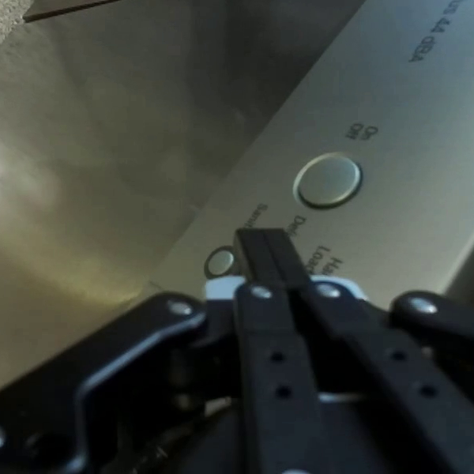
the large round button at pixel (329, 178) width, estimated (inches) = 0.9
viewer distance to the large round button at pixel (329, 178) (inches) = 7.5
